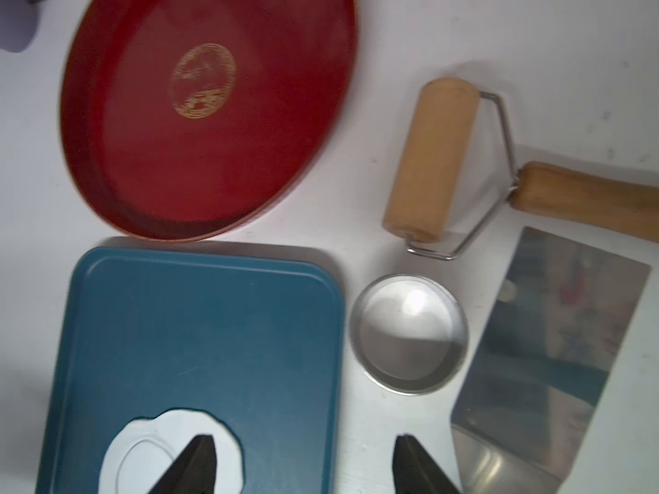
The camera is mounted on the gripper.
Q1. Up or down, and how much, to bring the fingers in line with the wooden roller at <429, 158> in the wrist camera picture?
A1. It's 0.061 m up.

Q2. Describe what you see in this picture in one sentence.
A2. A red round tray, a blue tray holding a white object, a wooden roller, a small round metal dish and a shiny metal tool lie on a white surface, with two dark gripper fingers at the bottom edge.

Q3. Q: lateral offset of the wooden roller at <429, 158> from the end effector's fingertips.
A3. 0.078 m right, roughly.

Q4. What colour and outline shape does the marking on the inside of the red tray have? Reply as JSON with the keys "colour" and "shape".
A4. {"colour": "gold", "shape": "round"}

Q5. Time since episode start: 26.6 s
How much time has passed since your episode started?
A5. 26.6 seconds

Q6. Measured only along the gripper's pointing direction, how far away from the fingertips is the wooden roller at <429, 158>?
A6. Estimated 0.144 m.

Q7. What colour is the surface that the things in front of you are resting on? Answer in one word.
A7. White

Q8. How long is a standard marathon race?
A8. About 42.2 kilometres

